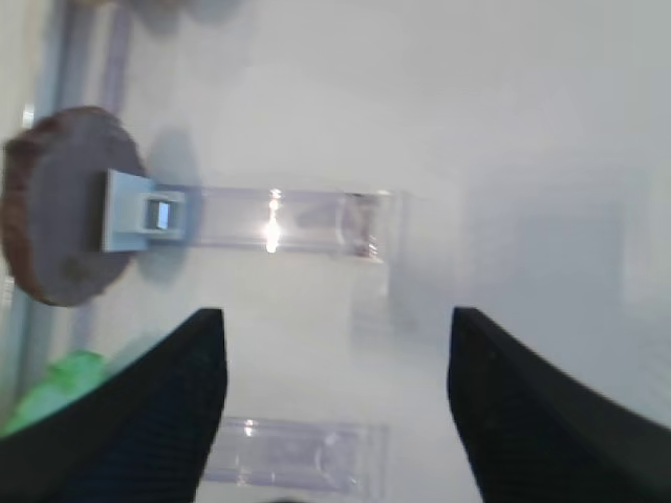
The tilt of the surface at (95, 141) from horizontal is 90 deg.
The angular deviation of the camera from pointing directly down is 7 deg.
